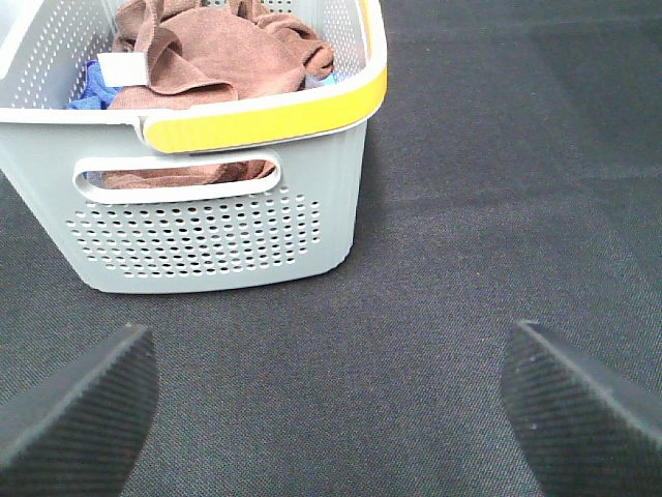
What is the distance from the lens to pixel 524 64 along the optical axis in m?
0.64

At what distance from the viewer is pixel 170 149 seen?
279 millimetres

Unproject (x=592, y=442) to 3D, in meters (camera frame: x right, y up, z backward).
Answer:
(0.044, -0.036, -0.086)

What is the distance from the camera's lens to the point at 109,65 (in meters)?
0.42

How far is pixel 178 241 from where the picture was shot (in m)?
0.36

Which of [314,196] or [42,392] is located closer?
[42,392]

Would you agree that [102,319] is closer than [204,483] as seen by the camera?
No

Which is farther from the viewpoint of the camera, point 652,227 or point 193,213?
point 652,227

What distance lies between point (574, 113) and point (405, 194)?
23.5 cm

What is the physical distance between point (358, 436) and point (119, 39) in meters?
0.45

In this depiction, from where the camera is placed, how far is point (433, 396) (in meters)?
0.36

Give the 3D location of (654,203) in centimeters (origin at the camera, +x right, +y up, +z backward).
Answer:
(30.5, 2.1, -48.3)

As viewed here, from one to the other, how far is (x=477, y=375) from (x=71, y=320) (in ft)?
1.02

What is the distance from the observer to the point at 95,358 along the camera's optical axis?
0.319 feet

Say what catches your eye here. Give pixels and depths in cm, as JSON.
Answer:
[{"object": "blue cloth", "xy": [91, 87], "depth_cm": 47.5}, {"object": "towel", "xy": [208, 53], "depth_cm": 50.2}, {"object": "grey basket", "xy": [208, 238], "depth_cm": 35.7}]

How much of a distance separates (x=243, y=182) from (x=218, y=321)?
0.14 m

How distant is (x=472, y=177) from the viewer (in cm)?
50.6

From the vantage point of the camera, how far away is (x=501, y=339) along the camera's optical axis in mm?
392
